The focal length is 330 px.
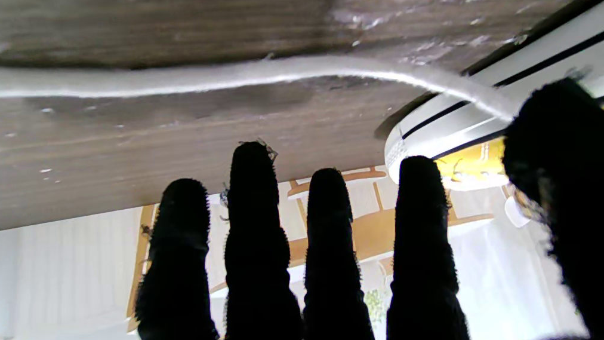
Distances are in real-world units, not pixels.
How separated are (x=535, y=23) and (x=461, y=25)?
0.110 ft

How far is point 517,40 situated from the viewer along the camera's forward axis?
0.406ft

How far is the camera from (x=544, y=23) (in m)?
0.11

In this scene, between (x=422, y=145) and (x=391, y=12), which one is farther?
(x=422, y=145)

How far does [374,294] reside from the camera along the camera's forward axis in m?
0.43

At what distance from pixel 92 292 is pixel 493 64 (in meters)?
0.42

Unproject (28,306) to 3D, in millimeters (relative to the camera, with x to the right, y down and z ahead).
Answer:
(-286, 143, 344)

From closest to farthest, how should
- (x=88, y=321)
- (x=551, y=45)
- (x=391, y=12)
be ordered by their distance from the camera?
1. (x=391, y=12)
2. (x=551, y=45)
3. (x=88, y=321)

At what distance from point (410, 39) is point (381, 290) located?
0.39 meters

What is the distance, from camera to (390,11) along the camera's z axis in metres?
0.09

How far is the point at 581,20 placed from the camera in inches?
4.41

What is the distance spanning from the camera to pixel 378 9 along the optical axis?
83mm

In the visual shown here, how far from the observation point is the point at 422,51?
113mm

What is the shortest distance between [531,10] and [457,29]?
0.079 ft

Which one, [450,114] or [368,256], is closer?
[450,114]

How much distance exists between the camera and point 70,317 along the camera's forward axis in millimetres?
349

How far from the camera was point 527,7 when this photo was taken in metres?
0.10

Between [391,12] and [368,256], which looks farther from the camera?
[368,256]

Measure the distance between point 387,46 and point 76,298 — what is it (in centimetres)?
41.2

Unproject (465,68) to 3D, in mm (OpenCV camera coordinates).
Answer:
(73, -45, 143)

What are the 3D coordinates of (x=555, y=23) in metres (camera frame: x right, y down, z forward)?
(0.093, -0.054, 0.116)

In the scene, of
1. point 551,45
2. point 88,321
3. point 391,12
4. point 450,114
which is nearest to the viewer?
point 391,12
